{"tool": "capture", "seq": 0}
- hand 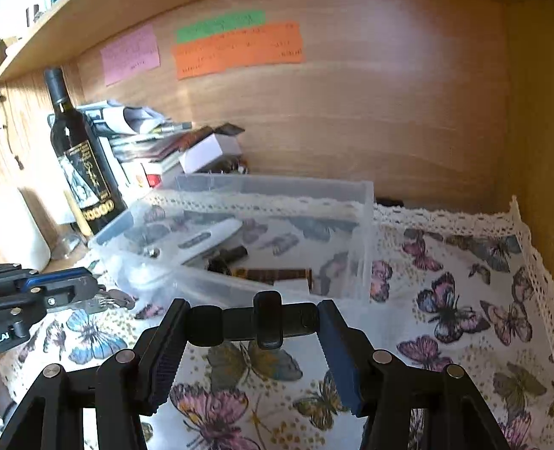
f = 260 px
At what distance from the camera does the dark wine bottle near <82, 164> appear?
around 11.1 in
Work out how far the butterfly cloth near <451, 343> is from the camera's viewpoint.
around 6.8 in
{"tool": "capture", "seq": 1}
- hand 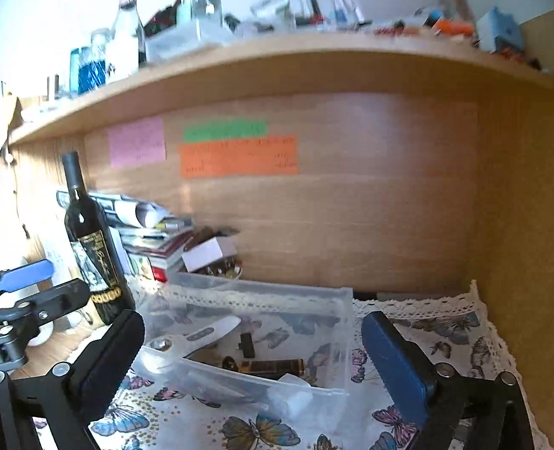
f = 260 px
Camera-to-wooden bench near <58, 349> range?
around 11.2 in
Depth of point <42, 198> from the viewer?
around 14.1 in
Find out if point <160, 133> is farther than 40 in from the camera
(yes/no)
no
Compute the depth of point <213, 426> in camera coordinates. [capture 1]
around 8.0 in
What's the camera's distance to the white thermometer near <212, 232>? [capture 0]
around 11.8 in
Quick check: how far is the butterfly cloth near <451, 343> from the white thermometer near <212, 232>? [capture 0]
around 10.8 in
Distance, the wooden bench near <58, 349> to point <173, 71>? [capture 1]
around 17.3 in
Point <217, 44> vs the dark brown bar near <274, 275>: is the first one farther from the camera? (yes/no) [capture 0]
yes
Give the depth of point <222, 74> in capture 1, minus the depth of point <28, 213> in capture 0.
-2.4 in
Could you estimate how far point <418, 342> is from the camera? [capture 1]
around 11.5 in
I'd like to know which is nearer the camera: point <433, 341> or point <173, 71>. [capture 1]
point <173, 71>
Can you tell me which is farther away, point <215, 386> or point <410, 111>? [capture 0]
point <410, 111>
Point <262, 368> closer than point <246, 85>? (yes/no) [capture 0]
yes
